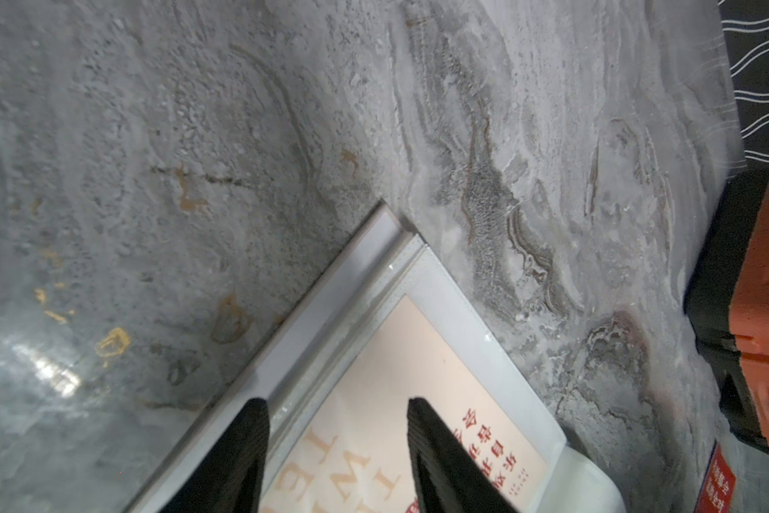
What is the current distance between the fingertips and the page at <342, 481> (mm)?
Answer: The page at <342, 481> lies roughly 39 mm from the fingertips.
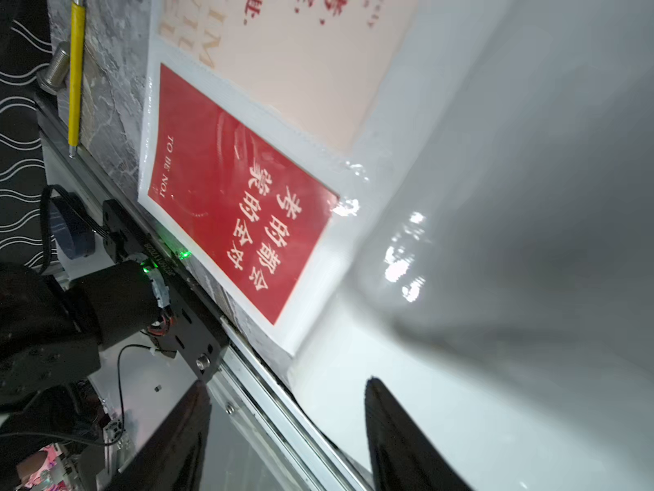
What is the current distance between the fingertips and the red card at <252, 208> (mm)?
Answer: The red card at <252, 208> lies roughly 94 mm from the fingertips.
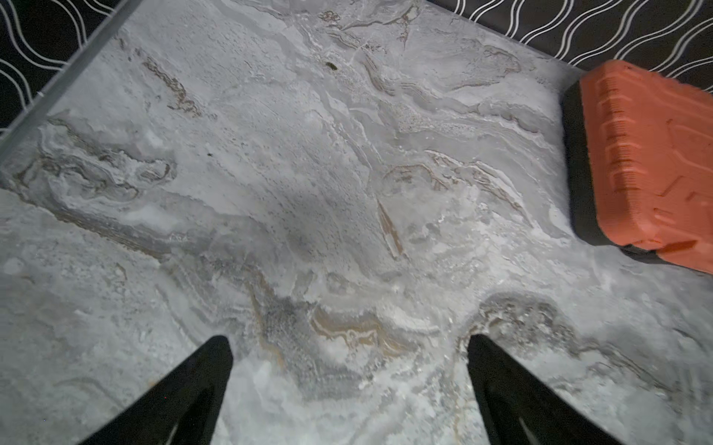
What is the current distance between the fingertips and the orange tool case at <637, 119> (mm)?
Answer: The orange tool case at <637, 119> lies roughly 341 mm from the fingertips.
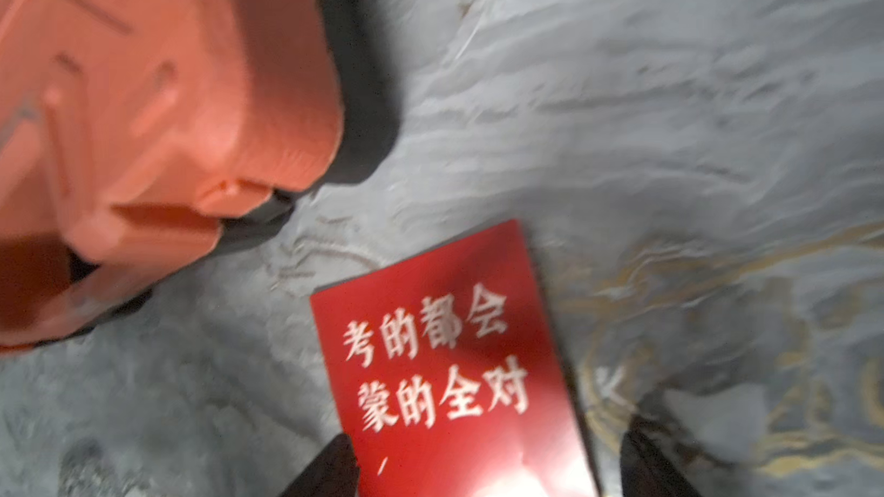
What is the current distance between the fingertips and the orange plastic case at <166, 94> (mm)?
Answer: The orange plastic case at <166, 94> lies roughly 110 mm from the fingertips.
